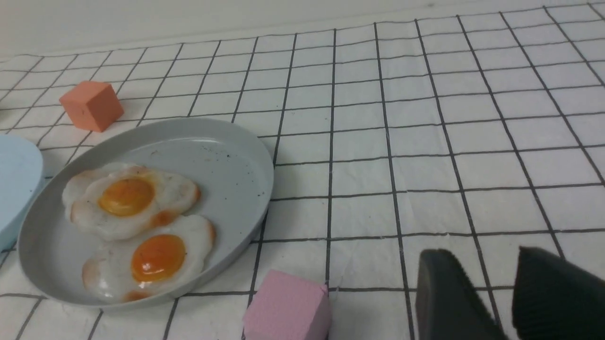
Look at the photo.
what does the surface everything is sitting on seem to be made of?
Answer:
it seems to be white tiles with dark lines between them.
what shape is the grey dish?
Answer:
it's round.
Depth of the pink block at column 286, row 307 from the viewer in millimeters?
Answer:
218 mm
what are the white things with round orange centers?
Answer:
they look like fried eggs, possibly toy ones.
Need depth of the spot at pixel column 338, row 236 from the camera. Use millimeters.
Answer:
291 mm
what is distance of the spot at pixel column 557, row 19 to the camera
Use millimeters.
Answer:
477 mm
